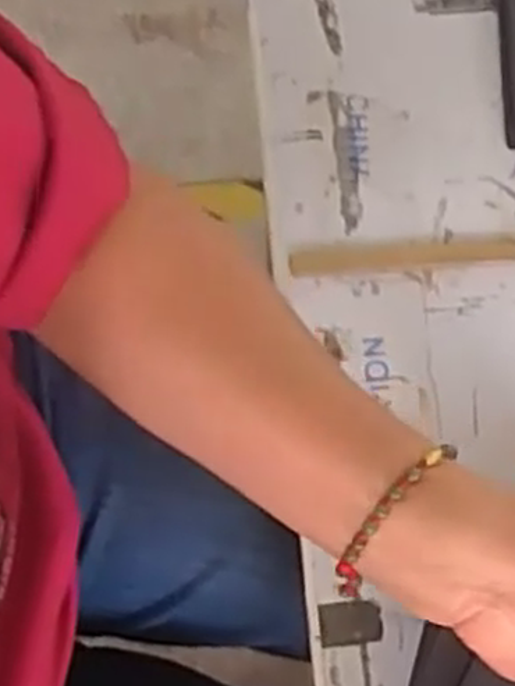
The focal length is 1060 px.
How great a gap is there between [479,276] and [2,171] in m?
0.306

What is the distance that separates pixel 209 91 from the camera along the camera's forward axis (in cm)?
147.9

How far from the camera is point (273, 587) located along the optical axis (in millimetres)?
599

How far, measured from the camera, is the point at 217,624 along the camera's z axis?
623 mm

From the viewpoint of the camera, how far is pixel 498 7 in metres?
0.624

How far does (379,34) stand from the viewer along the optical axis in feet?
2.052

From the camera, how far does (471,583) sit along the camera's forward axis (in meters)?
0.358

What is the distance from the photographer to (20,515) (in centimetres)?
48.3

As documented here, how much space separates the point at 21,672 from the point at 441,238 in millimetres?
314

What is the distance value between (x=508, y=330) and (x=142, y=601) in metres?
0.262

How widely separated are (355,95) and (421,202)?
3.01 inches

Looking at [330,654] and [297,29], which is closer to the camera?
[330,654]

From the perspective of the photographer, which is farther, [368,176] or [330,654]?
[368,176]

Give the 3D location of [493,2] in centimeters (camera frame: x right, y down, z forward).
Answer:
(14.0, -20.1, 62.5)

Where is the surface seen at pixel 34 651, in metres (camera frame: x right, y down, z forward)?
(-0.104, 0.145, 0.499)

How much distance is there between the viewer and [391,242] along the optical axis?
58.7 cm

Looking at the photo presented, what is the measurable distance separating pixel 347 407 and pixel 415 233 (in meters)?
0.237

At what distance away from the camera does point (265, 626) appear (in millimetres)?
614

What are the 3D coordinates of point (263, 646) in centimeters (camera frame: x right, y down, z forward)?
(0.4, 18.2, 62.8)

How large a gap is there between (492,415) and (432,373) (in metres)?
0.040
